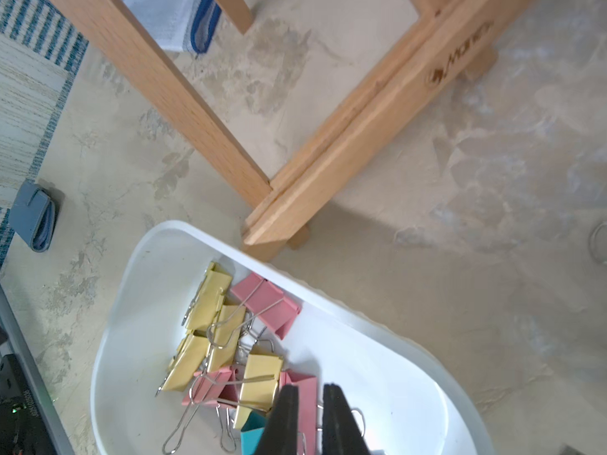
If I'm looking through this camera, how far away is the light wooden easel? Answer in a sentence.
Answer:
Along the camera's viewing axis, the light wooden easel is 133 mm out.
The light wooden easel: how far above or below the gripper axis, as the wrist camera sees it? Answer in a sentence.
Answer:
The TCP, moving up or down in the tool frame to center on the light wooden easel, needs to go 105 mm up.
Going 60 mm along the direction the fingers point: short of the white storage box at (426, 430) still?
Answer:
no
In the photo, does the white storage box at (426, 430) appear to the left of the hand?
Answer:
no
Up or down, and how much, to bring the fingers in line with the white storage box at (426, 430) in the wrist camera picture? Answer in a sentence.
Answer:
In the tool frame, the up-or-down offset from the tool line to the white storage box at (426, 430) is 78 mm down.
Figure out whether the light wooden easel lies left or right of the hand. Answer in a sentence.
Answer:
To grasp the light wooden easel, the jaws have to slide right.
